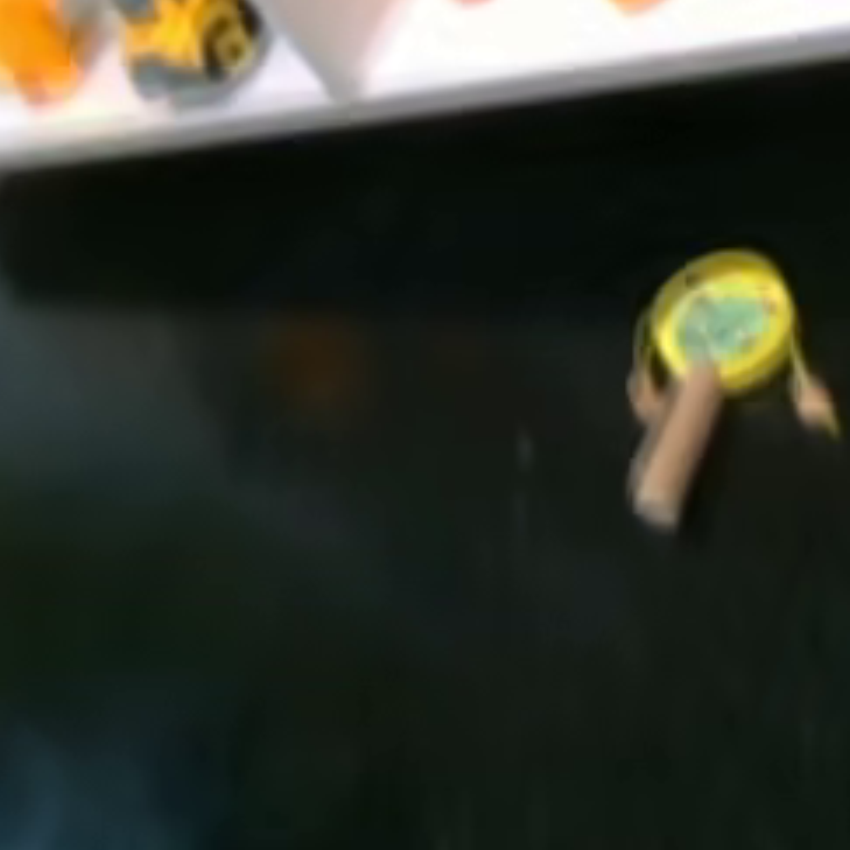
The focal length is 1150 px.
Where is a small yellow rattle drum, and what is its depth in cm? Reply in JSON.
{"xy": [722, 337], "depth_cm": 40.0}
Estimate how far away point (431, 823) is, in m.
0.355
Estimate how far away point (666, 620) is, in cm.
35.8
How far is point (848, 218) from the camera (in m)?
0.424
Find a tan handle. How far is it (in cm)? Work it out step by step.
Location: (676, 442)
Endpoints: (645, 519), (703, 365)
Apparent size = sqrt((703 - 645)^2 + (519 - 365)^2) = 165 px
Real size: about 5.8 cm
Distance = focal length * real size / apparent size = 1150 * 5.8 / 165 = 40.4 cm
